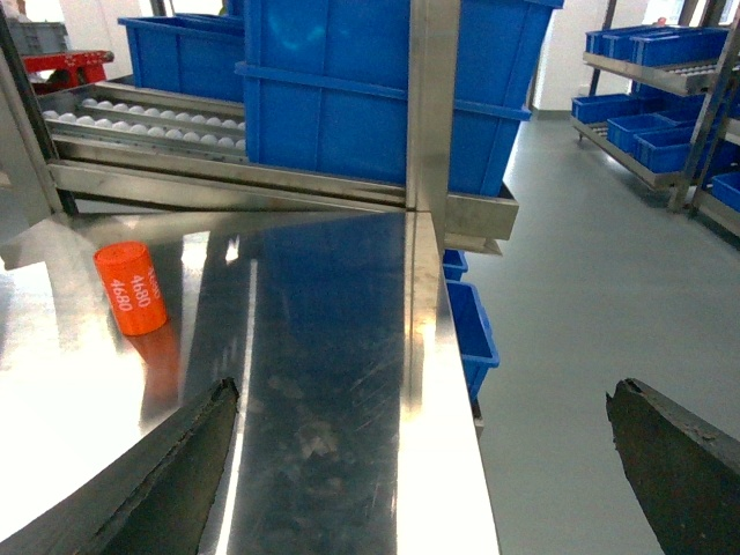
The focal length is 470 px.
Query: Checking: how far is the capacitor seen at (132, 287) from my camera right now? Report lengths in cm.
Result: 43.5 cm
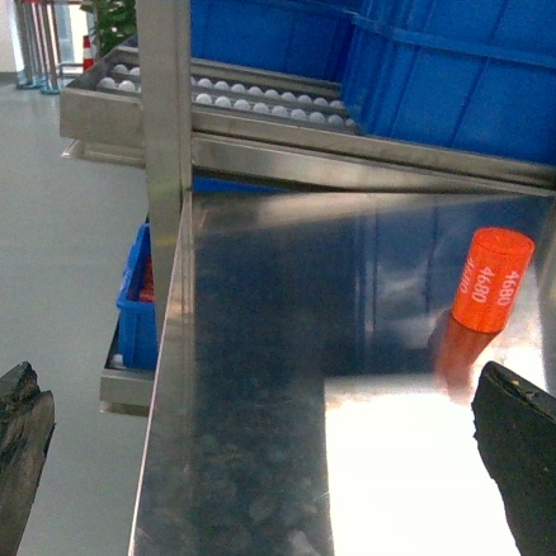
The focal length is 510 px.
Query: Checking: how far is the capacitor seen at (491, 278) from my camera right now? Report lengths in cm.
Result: 43.1 cm
